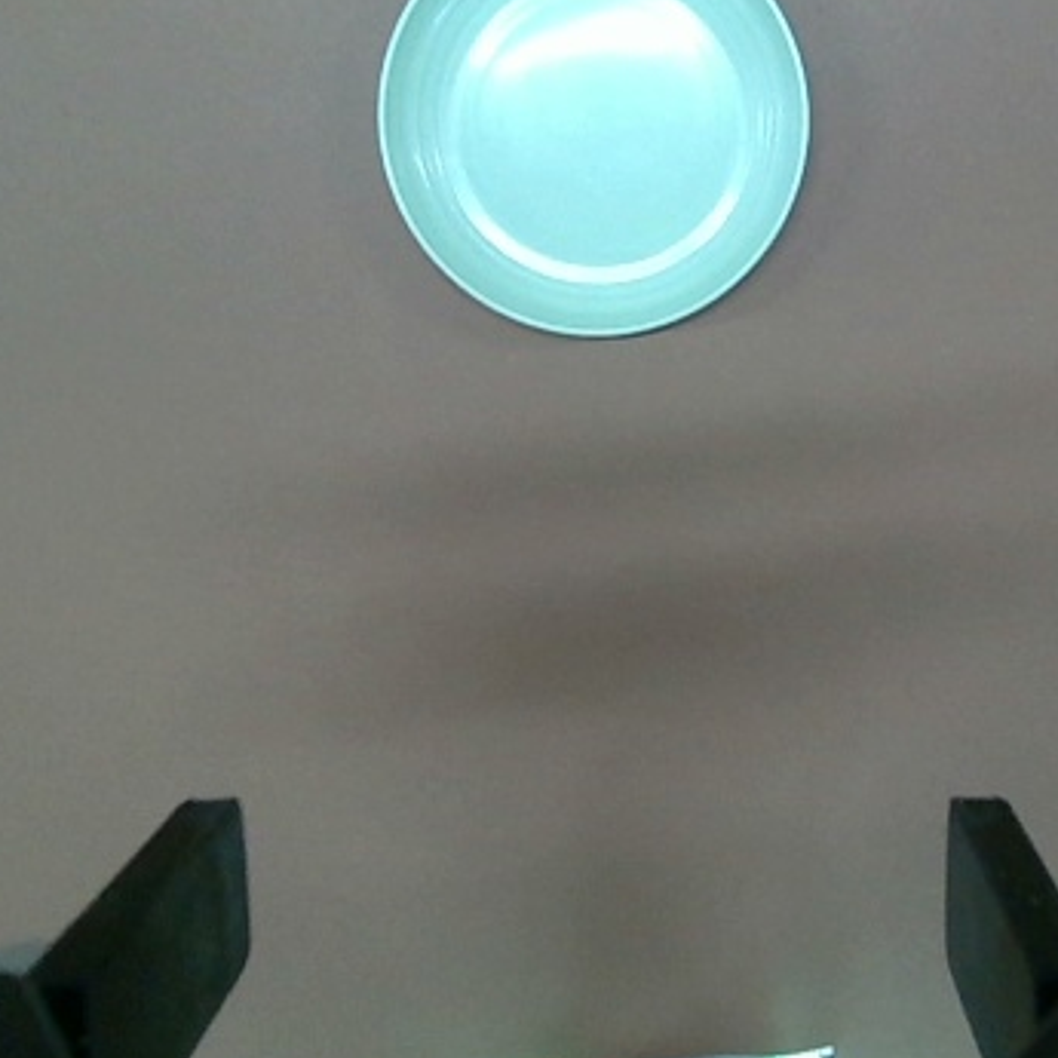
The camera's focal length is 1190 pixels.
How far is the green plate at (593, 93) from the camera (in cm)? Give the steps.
Physical size ≈ 19.6 cm
Edges: (381, 118), (808, 118)
Apparent size = 808 - 381 = 427 px
Distance = focal length · physical size / apparent size = 1190 · 19.6 / 427 = 54.6 cm
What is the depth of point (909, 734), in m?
0.63
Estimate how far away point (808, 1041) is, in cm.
66.0
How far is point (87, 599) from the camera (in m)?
0.61
